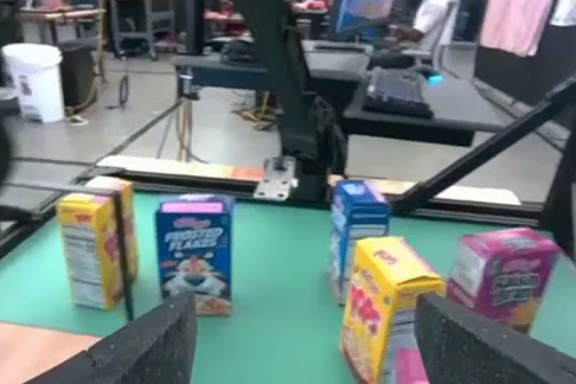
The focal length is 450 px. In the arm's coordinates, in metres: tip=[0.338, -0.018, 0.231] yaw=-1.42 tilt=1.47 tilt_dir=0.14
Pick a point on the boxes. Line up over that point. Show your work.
Boxes: pixel (194, 251)
Spot straight below the gripper: below the image
Gap right in the image ≈ -0.072 m
Gap up in the image ≈ 0.292 m
Image right, in the arm's axes = (cos(yaw), sin(yaw)) = (cos(-1.42), sin(-1.42)) = (0.150, -0.989)
Image up, in the arm's axes = (-sin(yaw), cos(yaw)) = (0.989, 0.150)
Move = gap right × image right + gap up × image up = -0.072 × (0.150, -0.989) + 0.292 × (0.989, 0.150) = (0.278, 0.115) m
Goal = tip + move = (0.338, -0.018) + (0.278, 0.115) = (0.616, 0.097) m
Length of the move = √(0.278² + 0.115²) = 0.301 m
Lined up to begin with (within 0.02 m)? 0.301 ≥ 0.02, so no
